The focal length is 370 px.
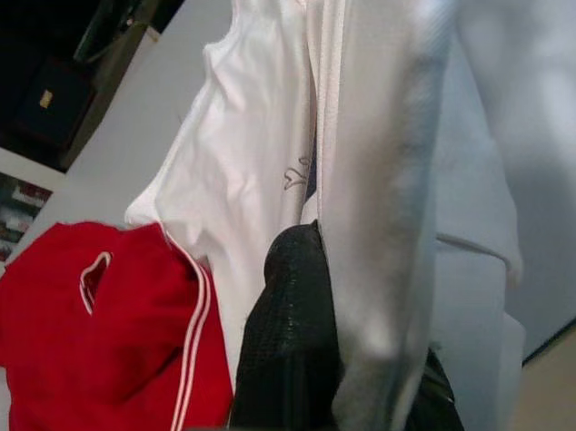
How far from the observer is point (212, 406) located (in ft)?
0.77

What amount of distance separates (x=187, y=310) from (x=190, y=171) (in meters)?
0.18

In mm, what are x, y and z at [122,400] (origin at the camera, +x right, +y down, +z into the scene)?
(-124, 139, 273)

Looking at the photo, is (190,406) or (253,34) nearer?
(190,406)

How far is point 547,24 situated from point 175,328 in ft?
0.96

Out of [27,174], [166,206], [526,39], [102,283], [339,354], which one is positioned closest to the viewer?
[339,354]

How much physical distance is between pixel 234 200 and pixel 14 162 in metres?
1.03

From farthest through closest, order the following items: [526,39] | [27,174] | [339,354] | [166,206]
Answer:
[27,174]
[166,206]
[526,39]
[339,354]

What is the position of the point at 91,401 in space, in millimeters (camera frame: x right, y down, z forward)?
(-148, 140, 275)

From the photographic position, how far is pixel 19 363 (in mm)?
443

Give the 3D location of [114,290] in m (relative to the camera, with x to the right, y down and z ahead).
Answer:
(-0.130, 0.057, 0.275)

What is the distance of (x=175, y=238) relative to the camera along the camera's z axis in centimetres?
35.6

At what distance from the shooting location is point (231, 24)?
49.1cm

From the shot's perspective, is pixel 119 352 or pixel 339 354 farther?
pixel 119 352

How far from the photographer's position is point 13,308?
51.5 cm

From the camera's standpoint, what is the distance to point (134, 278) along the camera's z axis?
273 millimetres

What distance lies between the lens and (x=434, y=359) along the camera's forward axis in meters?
0.06

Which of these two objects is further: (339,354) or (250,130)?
(250,130)

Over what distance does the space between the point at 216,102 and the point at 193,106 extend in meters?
0.05

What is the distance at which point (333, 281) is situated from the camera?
6.6cm

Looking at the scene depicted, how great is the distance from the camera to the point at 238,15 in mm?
459

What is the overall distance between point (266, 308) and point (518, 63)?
218mm

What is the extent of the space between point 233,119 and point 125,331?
0.22m
